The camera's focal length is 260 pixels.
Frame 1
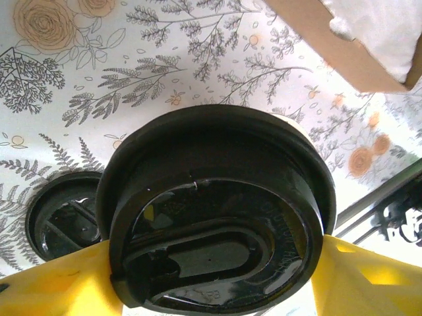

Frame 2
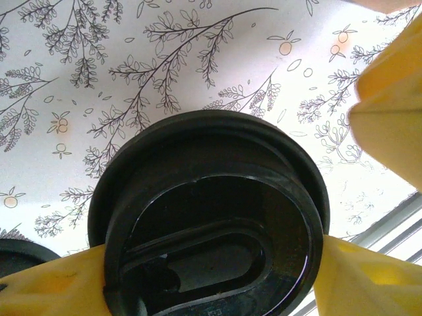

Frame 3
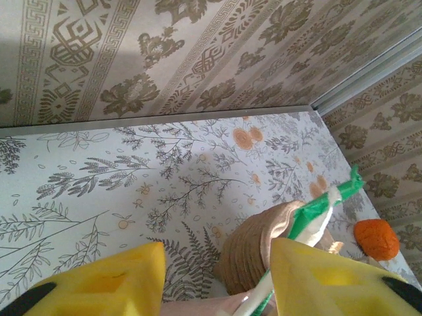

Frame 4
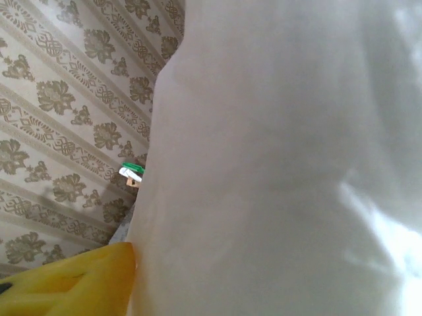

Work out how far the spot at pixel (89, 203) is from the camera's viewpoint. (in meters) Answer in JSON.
{"result_m": 0.601}
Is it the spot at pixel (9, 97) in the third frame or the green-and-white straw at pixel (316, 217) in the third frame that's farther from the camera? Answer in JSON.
{"result": "spot at pixel (9, 97) in the third frame"}
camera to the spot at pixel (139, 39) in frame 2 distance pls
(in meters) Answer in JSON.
{"result_m": 0.153}
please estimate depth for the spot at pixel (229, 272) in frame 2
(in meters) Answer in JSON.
{"result_m": 0.083}
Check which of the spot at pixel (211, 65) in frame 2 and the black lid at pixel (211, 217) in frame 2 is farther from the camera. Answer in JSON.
{"result": "spot at pixel (211, 65) in frame 2"}
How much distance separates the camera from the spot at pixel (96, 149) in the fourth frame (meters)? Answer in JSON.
{"result_m": 0.586}
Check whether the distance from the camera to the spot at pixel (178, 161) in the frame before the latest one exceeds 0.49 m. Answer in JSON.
{"result": false}
